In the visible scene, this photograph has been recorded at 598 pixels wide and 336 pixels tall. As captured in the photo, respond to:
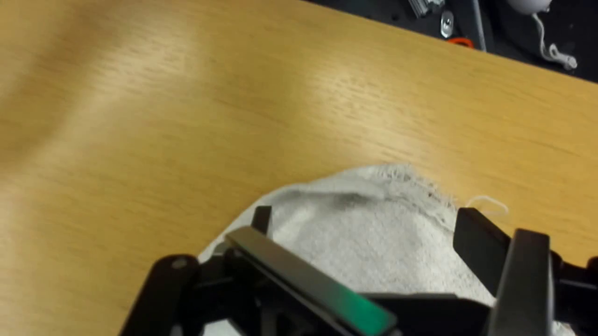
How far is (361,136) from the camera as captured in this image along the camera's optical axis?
205mm

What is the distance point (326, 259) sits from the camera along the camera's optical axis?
0.19 meters

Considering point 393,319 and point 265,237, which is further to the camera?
point 265,237

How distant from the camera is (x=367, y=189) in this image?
0.643 feet

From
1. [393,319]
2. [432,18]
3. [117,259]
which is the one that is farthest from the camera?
[432,18]

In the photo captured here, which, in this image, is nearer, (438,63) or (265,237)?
(265,237)

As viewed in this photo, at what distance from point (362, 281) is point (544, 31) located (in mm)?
310

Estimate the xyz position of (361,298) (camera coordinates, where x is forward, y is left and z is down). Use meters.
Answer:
(0.083, -0.015, 0.031)

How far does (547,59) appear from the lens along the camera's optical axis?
31.7 cm

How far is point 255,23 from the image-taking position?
0.21 meters

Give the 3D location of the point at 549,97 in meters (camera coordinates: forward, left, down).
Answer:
(0.215, -0.156, -0.045)

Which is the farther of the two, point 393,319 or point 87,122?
point 87,122

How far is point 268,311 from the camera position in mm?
95

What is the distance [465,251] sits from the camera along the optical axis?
153 mm

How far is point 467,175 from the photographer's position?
0.677 feet

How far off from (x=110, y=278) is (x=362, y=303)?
0.16 meters

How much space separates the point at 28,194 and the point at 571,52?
45.5 cm

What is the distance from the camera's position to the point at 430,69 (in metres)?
0.21

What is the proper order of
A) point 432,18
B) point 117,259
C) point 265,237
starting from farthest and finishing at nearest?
point 432,18 → point 117,259 → point 265,237

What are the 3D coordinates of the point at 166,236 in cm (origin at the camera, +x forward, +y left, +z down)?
(19.2, 7.5, 3.8)

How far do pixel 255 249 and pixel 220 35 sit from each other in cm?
14.6

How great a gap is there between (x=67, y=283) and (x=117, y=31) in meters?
0.14

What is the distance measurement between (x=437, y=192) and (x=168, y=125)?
162mm
